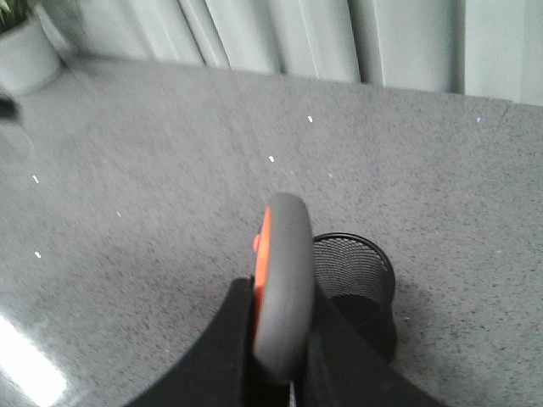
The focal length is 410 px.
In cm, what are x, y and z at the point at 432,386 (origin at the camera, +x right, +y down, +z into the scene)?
(12.5, 15.3, 33.4)

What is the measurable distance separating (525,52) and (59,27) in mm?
1041

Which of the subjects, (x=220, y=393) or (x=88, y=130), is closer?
(x=220, y=393)

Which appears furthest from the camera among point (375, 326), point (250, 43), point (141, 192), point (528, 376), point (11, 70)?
point (11, 70)

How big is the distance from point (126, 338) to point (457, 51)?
532 millimetres

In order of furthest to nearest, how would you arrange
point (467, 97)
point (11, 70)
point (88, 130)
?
point (11, 70) > point (88, 130) > point (467, 97)

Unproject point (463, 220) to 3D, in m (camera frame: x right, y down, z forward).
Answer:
(0.194, 0.027, 0.430)

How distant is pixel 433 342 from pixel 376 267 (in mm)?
92

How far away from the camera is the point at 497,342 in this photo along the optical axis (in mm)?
344

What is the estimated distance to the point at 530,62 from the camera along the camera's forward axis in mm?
480

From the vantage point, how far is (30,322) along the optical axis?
0.487 meters

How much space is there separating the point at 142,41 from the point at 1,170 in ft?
1.276

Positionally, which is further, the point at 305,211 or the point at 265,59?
the point at 265,59

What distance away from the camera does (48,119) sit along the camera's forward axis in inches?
33.23

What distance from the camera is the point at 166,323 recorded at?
0.438 meters

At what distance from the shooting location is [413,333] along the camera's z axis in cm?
36.5

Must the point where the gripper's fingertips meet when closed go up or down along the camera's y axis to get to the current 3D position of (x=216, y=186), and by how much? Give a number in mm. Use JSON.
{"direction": "up", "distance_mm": 42}

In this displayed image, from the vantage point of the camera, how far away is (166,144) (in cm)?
66.9

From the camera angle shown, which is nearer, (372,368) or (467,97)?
(372,368)

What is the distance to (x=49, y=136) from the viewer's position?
793 millimetres

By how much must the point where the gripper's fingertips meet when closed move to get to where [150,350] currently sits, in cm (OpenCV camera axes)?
(-12.5, 12.5, 30.3)

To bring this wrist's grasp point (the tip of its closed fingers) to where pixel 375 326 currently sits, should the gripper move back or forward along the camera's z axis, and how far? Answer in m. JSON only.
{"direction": "forward", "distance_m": 0.170}

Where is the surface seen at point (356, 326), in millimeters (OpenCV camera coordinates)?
(56, 90, 284)

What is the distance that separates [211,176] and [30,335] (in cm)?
28.5

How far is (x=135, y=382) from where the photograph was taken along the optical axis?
1.317ft

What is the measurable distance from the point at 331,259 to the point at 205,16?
0.554m

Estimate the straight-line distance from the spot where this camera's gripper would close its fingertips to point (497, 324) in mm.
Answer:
311
